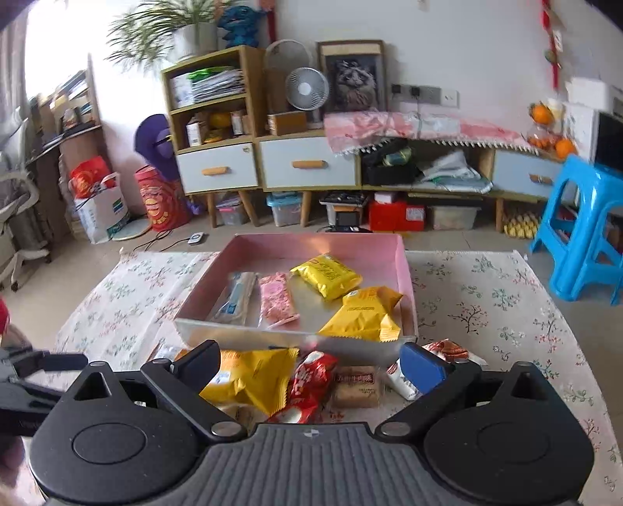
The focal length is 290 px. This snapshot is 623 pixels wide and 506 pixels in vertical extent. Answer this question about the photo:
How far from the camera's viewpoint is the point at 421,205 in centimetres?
107.0

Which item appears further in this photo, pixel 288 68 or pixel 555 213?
pixel 288 68

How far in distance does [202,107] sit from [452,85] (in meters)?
1.120

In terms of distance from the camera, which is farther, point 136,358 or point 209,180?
point 209,180

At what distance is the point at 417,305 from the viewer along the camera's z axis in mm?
341

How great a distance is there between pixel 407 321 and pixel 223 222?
120.4 cm

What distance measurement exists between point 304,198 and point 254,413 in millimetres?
1032

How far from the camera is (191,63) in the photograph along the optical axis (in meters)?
0.842

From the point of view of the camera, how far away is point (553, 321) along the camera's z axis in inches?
11.01

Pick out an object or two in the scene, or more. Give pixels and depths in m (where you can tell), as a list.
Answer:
- blue plastic stool [584, 234]
- red pack [312, 382]: 0.230 m
- brown bar [356, 385]: 0.235 m

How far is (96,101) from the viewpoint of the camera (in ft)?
3.905

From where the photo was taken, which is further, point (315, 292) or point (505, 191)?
point (505, 191)

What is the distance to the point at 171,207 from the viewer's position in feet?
4.350

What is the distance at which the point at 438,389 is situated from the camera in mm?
72

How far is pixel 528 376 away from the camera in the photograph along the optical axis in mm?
69

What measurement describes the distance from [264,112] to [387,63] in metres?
0.577

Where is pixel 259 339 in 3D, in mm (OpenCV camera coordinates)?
(-52, 62, 272)

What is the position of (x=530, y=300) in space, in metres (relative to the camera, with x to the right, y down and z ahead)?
(0.303, 0.035, 0.320)
